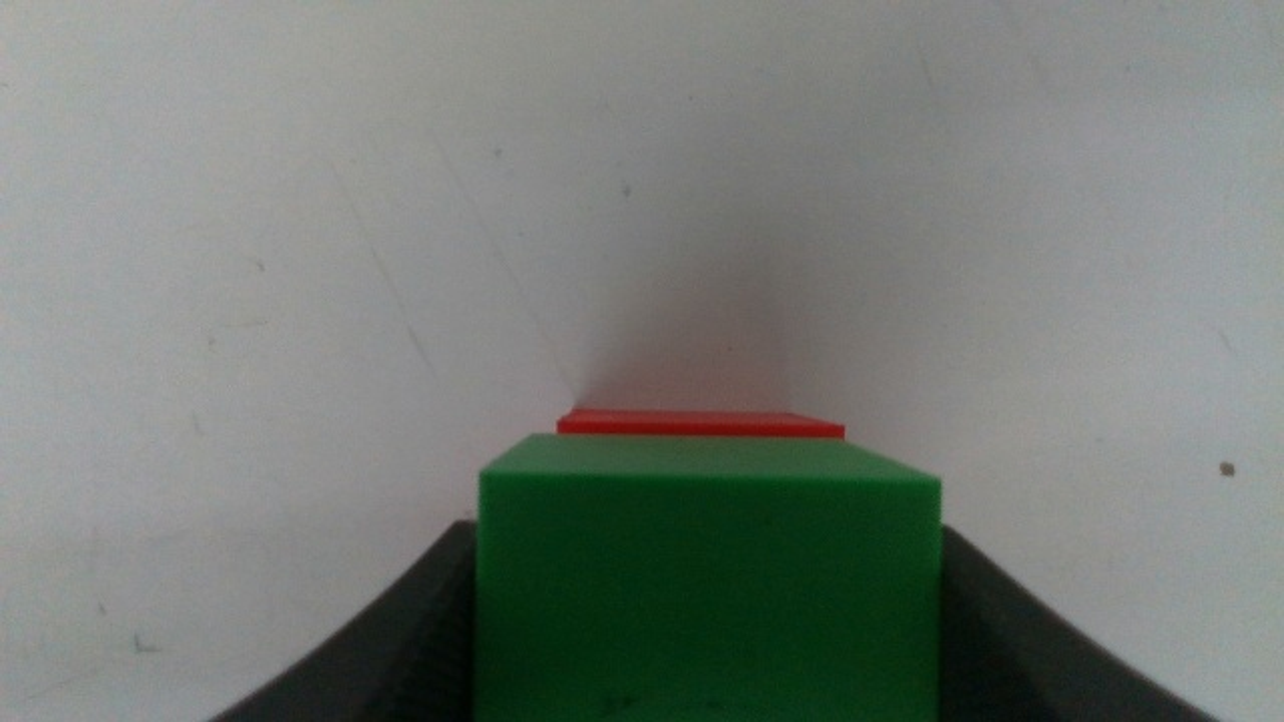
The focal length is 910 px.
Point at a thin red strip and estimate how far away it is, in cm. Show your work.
Pixel: (701, 422)
Opposite edges: (558, 420), (843, 427)
Apparent size = √((843 - 558)² + (427 - 420)²) = 285 px
Real size ≈ 6.1 cm
Depth = focal length · real size / apparent size = 910 · 6.1 / 285 = 19.5 cm
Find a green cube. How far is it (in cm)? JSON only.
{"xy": [707, 582], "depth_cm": 10.0}
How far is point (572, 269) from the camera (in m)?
0.197
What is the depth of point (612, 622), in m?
0.100
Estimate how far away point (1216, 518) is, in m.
0.204
